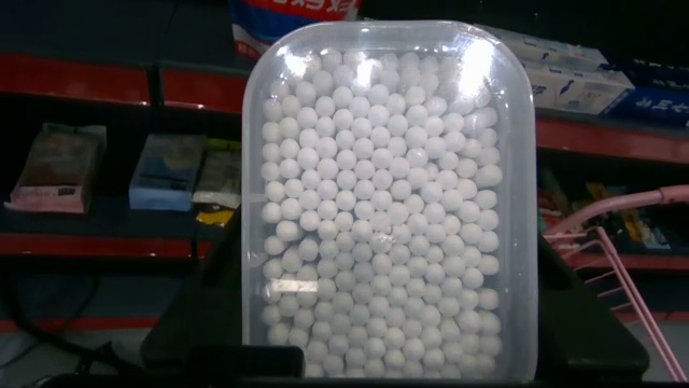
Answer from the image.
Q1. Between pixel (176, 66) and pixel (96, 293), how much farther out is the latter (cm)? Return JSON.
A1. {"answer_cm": 60.8}

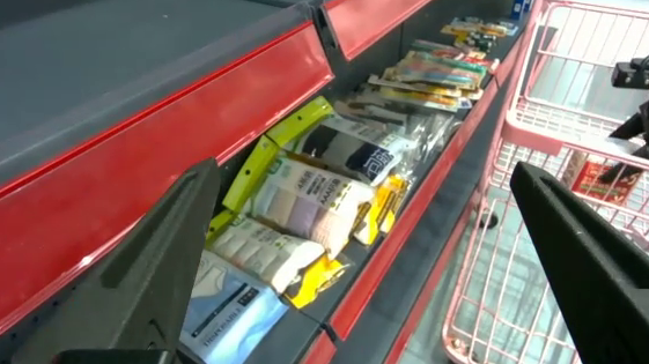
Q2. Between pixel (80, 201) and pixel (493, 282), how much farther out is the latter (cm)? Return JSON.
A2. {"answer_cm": 99.5}

